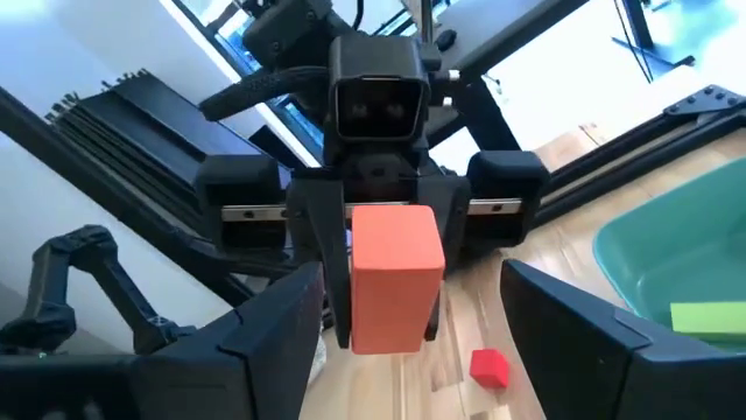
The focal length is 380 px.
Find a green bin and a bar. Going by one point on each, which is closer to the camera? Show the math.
Green bin: pixel (653, 252), depth ≈ 37.9 cm
Bar: pixel (394, 274), depth ≈ 13.0 cm
Comparison: 13.0 < 37.9
Closer: bar
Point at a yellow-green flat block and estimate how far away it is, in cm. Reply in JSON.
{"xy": [709, 315], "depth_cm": 31.5}
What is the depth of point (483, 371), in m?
0.395
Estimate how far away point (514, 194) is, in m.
0.213
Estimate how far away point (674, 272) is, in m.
0.373
